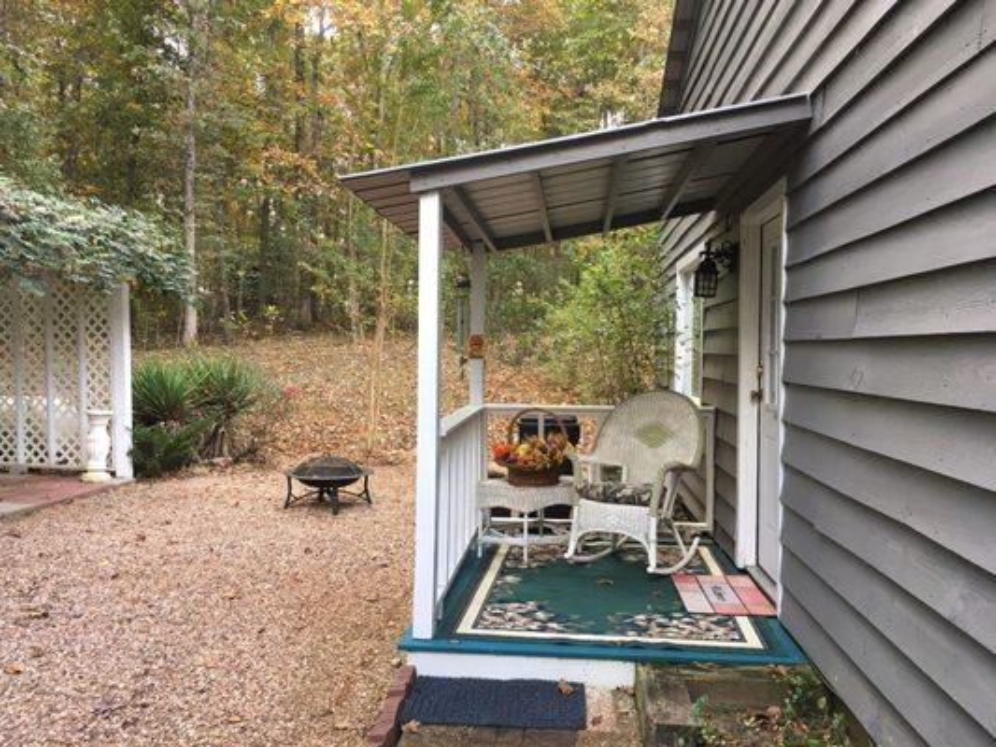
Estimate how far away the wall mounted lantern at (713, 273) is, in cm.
468.9
